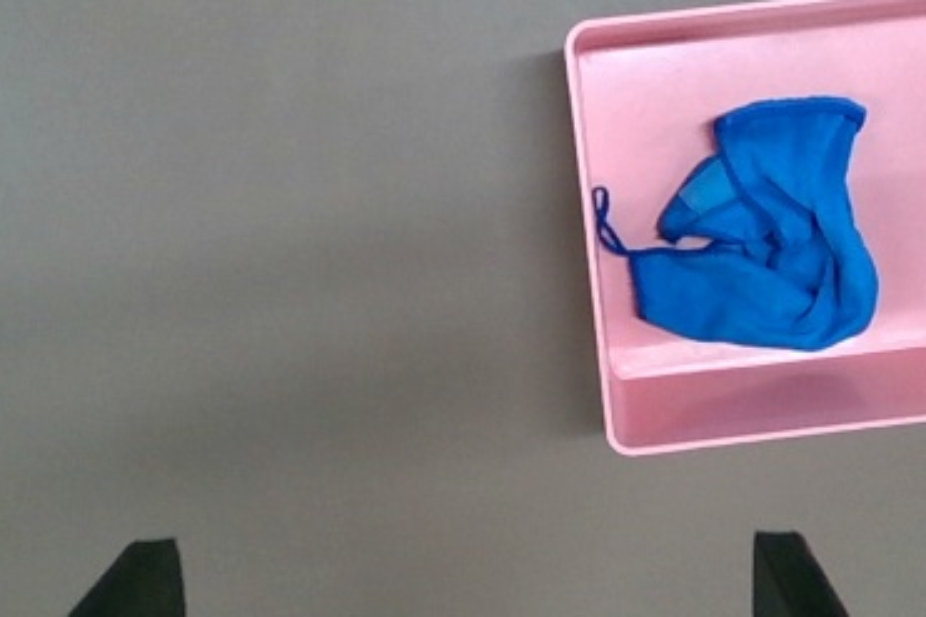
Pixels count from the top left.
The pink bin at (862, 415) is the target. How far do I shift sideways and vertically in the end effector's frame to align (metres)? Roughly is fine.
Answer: Move the gripper 0.20 m right and 0.11 m down.
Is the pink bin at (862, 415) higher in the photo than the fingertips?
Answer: Yes.
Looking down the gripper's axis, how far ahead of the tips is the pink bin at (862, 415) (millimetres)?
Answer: Roughly 378 mm ahead of the tips.
